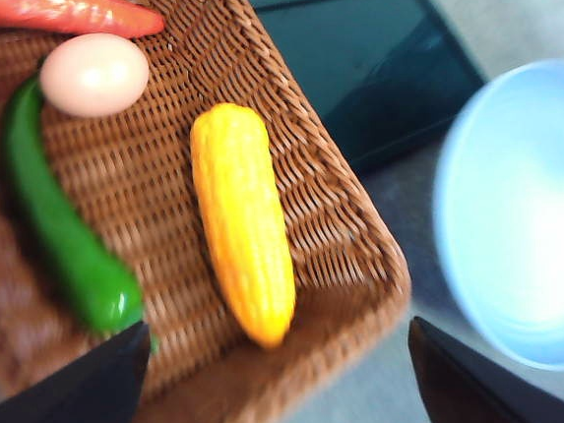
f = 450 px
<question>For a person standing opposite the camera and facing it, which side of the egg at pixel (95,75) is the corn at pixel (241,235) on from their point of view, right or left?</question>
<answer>left</answer>
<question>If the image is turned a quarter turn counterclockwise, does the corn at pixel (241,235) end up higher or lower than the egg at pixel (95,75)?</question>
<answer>higher</answer>
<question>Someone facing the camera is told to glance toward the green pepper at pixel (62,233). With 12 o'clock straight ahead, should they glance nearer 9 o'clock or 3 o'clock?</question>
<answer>3 o'clock</answer>
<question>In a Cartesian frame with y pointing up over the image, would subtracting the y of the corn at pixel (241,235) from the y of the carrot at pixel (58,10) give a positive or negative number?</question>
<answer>positive</answer>
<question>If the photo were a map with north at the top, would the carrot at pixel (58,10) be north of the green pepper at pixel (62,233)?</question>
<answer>yes</answer>
